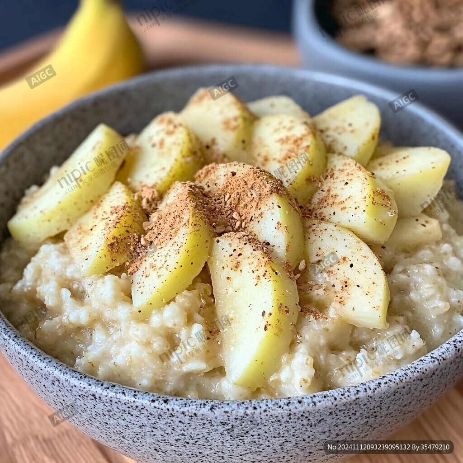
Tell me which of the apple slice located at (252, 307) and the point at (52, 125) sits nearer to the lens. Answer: the apple slice located at (252, 307)
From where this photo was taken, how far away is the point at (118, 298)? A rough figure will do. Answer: 292 millimetres
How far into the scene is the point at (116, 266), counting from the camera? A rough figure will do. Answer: 305 millimetres
